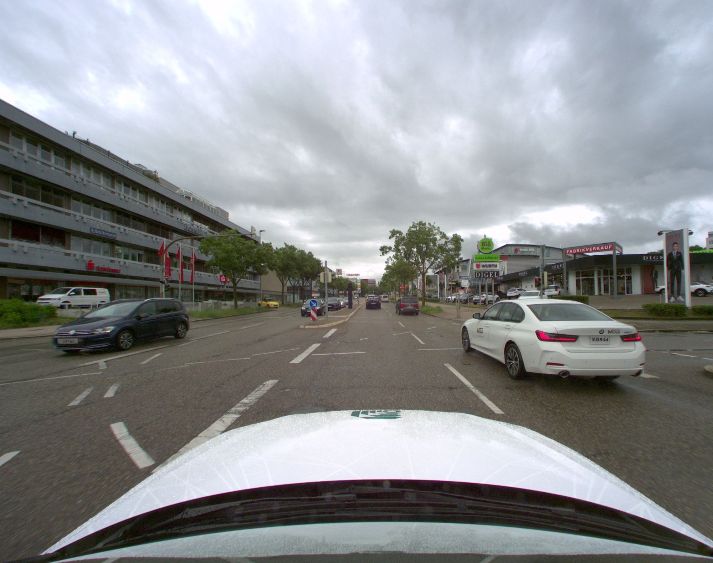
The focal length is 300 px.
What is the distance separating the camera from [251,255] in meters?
34.3

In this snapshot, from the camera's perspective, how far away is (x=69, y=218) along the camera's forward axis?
3127 cm

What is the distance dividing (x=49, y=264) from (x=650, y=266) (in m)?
61.6

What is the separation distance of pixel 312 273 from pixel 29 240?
42.2 metres

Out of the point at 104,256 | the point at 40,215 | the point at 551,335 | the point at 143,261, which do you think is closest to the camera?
the point at 551,335

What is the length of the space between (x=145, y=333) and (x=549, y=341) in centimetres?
1183

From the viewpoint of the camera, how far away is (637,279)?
33.7 m

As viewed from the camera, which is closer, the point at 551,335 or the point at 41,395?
the point at 551,335

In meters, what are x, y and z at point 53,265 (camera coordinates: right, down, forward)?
(-27.71, -1.43, 29.57)

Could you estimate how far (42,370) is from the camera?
7133mm

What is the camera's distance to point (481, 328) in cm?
693

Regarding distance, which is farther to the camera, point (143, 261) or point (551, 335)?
point (143, 261)

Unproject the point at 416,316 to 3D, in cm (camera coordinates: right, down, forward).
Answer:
(495, 279, 2422)

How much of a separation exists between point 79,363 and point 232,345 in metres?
3.55

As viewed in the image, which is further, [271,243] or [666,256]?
[271,243]

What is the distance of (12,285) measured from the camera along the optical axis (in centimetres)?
3008

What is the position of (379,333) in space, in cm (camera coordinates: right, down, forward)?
(100, 216, 1265)

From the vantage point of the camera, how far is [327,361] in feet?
23.5

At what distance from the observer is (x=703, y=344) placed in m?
8.54

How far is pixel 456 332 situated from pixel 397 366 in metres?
6.90

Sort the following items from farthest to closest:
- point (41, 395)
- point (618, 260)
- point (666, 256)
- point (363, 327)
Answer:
point (618, 260), point (666, 256), point (363, 327), point (41, 395)

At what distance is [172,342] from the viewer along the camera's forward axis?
11621 mm

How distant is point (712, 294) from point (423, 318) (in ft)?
106
